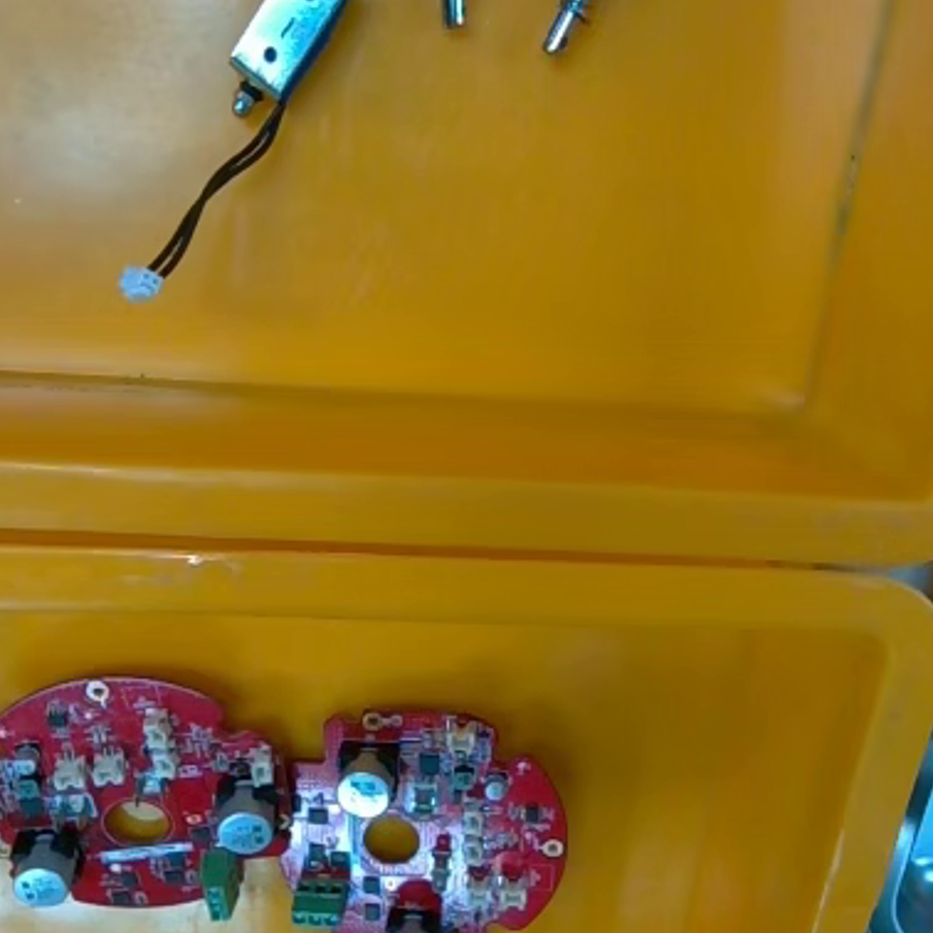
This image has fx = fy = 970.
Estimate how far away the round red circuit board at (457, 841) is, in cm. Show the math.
Physical span ≈ 8.5 cm
Opposite edges: (294, 801), (562, 868)
Span in pixels = √((562 − 294)² + (868 − 801)²) = 276 px
Depth = focal length × physical span ÷ span in pixels = 970 × 8.5 ÷ 276 = 29.9 cm
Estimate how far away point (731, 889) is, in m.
0.303
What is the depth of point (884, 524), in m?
0.211
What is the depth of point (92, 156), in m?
0.229
